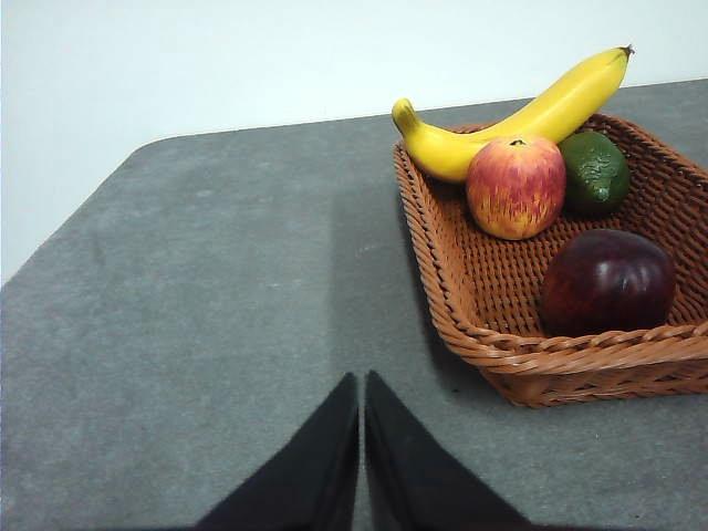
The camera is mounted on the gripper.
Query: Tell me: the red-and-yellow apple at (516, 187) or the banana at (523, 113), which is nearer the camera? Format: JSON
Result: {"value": "red-and-yellow apple"}
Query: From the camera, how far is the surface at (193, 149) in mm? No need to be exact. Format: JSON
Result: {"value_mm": 658}
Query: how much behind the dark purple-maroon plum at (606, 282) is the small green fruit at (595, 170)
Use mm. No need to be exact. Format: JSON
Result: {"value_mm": 112}
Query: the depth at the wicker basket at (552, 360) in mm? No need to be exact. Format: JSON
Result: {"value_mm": 204}
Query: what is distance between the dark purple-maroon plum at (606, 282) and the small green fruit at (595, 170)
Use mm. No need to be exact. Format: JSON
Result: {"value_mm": 142}
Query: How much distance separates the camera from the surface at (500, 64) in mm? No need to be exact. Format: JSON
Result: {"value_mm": 679}
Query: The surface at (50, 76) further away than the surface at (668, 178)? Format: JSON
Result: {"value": true}
